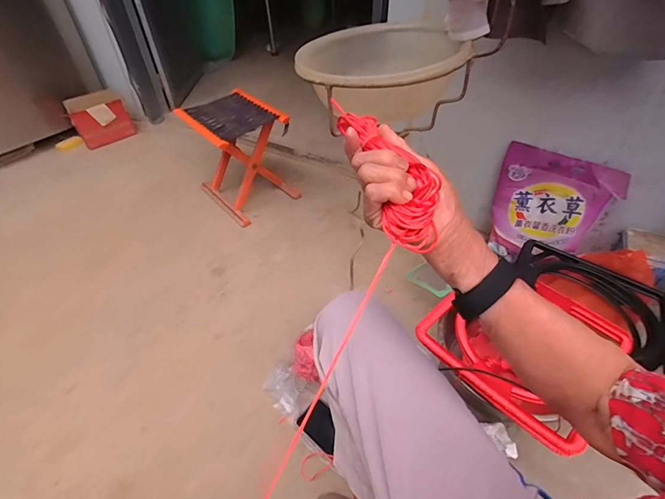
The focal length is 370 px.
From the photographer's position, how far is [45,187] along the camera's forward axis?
61.65 inches

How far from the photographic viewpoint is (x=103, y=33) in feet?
5.399

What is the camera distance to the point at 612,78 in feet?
2.392

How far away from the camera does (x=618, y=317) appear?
2.615 feet

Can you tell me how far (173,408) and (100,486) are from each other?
174mm

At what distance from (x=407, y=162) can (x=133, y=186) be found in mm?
1458

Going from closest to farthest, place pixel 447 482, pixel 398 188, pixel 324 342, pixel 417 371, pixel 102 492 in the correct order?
pixel 398 188, pixel 447 482, pixel 417 371, pixel 324 342, pixel 102 492

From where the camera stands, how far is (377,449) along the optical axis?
418 millimetres

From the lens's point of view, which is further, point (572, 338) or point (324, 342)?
point (324, 342)

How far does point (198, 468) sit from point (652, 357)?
0.927m

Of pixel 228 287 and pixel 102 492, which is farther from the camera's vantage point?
pixel 228 287

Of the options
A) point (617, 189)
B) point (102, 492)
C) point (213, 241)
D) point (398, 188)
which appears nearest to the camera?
point (398, 188)

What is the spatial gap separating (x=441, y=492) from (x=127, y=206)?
1426 mm

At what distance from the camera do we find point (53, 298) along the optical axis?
1132mm

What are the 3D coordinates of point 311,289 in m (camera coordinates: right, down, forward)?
(-0.060, 0.115, 1.057)

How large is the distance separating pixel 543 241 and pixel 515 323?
768 millimetres

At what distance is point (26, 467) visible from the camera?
79.5 cm

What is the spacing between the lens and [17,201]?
149.4 cm

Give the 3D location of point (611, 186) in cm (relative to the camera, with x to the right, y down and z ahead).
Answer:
(66.3, -15.0, 85.5)

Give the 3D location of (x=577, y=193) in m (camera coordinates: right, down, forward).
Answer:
(0.614, -0.140, 0.903)

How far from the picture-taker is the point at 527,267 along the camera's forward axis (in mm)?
960

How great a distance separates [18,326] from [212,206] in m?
0.650

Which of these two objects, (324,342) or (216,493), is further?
(216,493)
